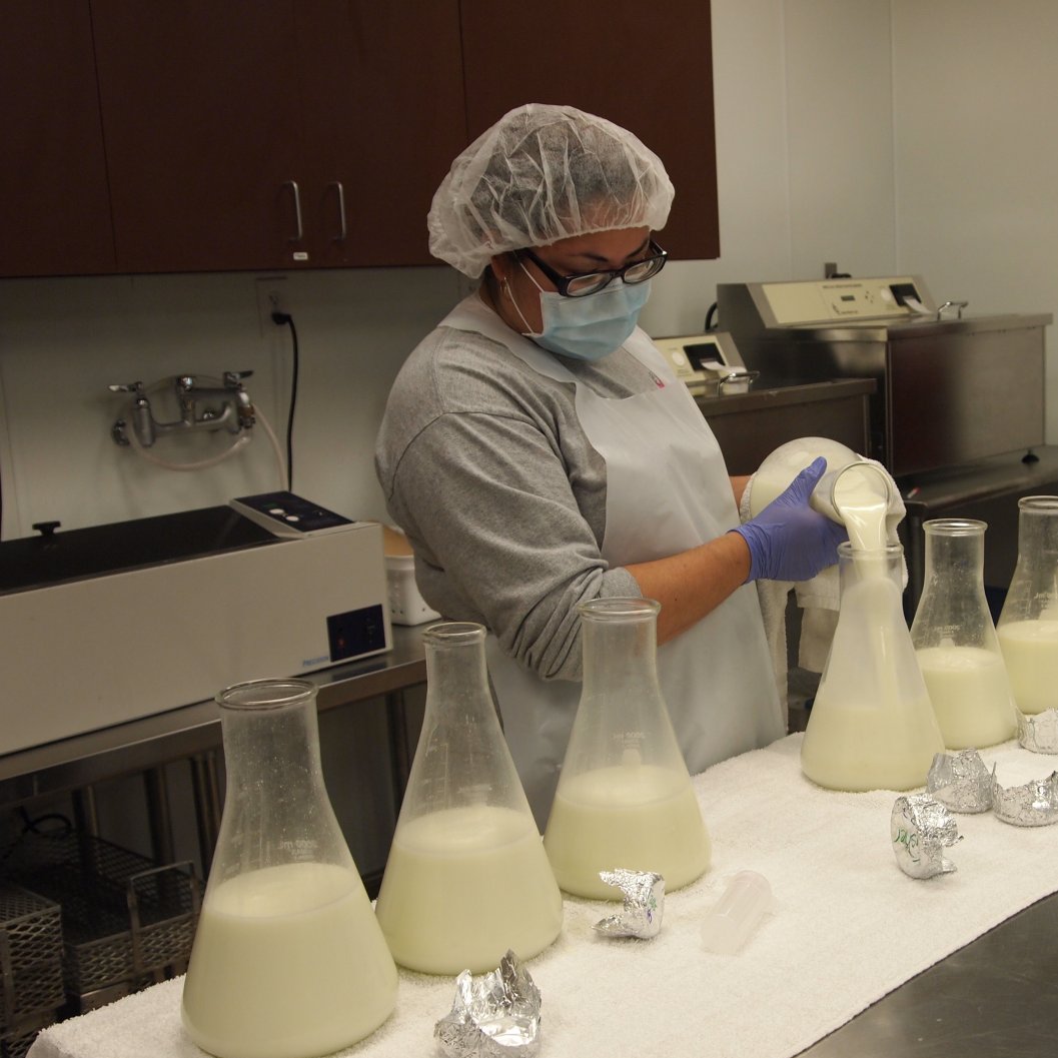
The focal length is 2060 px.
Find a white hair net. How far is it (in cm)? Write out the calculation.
Location: (546, 185)
Opposite edges: (428, 215), (657, 158)
Apparent span = √((657 - 428)² + (215 - 158)²) = 236 px
Actual span ≈ 24.7 cm
Depth = focal length · actual span / apparent span = 2060 · 24.7 / 236 = 215.6 cm
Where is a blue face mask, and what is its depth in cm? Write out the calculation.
Location: (591, 318)
Opposite edges: (527, 333), (646, 302)
Apparent span = √((646 - 527)² + (333 - 302)²) = 123 px
Actual span ≈ 13.0 cm
Depth = focal length · actual span / apparent span = 2060 · 13.0 / 123 = 217.7 cm
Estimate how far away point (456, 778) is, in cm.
165.4
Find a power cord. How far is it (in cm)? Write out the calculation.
Location: (294, 366)
Opposite edges: (288, 312), (291, 489)
Apparent span = √((291 - 288)² + (489 - 312)²) = 177 px
Actual span ≈ 27.4 cm
Depth = focal length · actual span / apparent span = 2060 · 27.4 / 177 = 318.9 cm
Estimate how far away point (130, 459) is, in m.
3.02
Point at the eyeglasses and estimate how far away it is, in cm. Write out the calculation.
Location: (603, 275)
Opposite edges: (549, 278), (666, 264)
Apparent span = √((666 - 549)² + (278 - 264)²) = 118 px
Actual span ≈ 12.4 cm
Depth = focal length · actual span / apparent span = 2060 · 12.4 / 118 = 216.5 cm
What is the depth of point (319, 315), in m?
3.27
